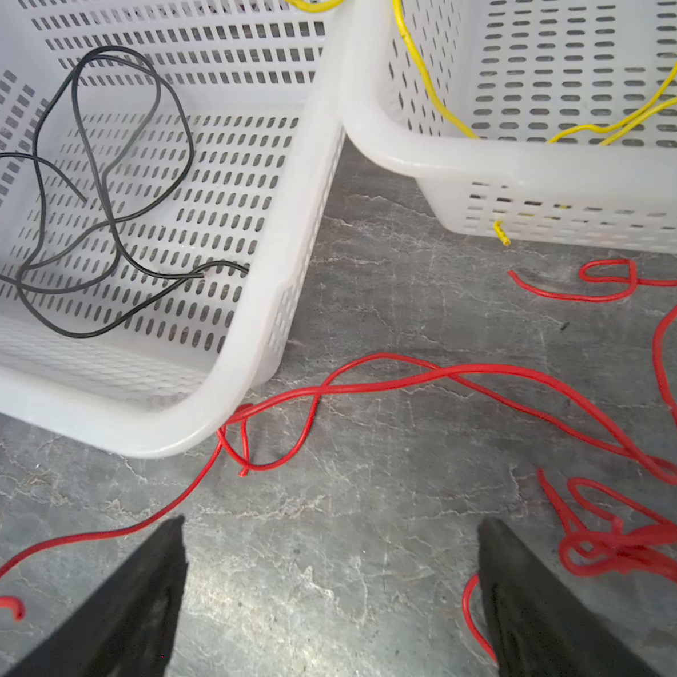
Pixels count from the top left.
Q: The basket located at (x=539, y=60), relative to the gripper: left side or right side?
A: right
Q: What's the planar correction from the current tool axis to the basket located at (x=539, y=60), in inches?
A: 5.2 in right, then 4.5 in up
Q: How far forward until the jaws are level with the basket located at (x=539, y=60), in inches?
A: approximately 8.6 in
